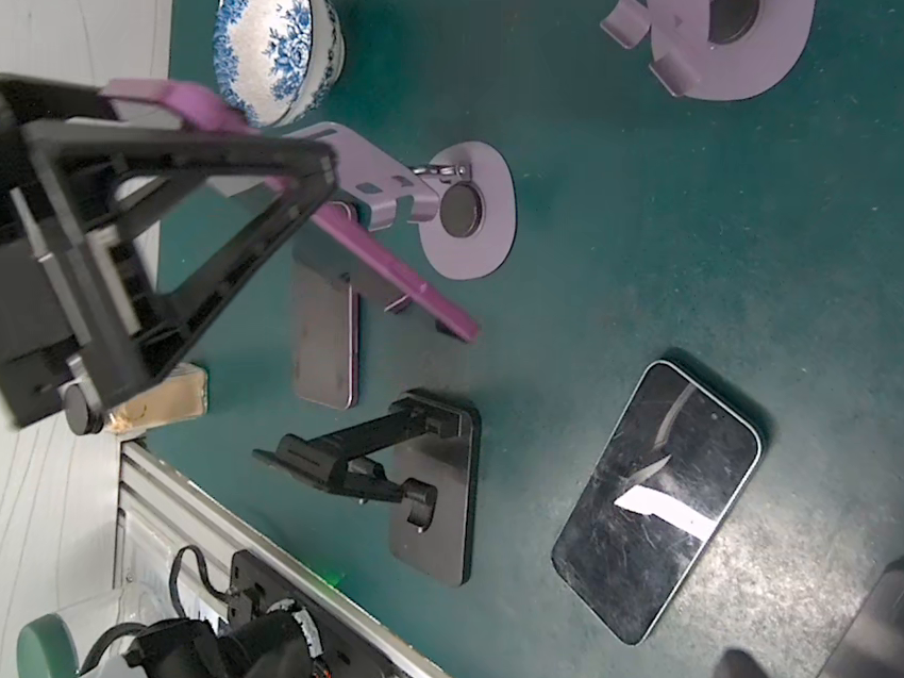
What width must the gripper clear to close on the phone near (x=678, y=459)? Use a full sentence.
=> The real-world width of the phone near (x=678, y=459) is close to 7.0 cm.
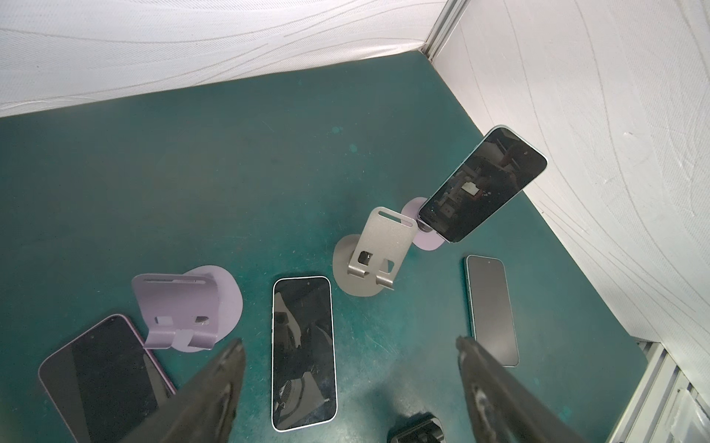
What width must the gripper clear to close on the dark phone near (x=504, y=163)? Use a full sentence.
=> The real-world width of the dark phone near (x=504, y=163) is close to 6.7 cm.
